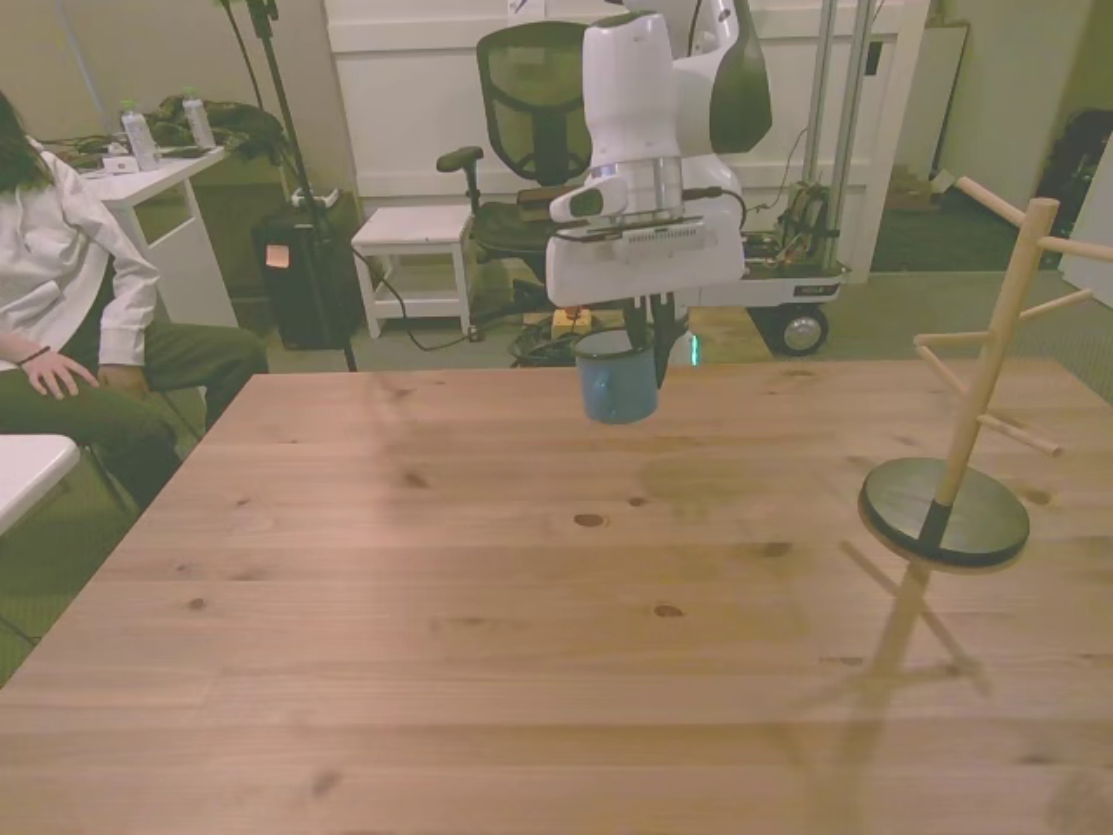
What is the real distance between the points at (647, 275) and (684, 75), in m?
0.20
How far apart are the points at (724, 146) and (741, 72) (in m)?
0.07
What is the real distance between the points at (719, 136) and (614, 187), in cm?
13.8
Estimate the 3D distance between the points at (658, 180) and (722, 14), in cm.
23.1
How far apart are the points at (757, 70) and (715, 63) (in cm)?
4.1
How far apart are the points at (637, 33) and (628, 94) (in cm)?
5.0
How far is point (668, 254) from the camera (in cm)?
67.4
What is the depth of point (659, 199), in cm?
63.4
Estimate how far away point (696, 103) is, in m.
0.67
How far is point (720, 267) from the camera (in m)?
0.68
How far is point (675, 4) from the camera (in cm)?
77.5
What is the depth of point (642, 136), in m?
0.62
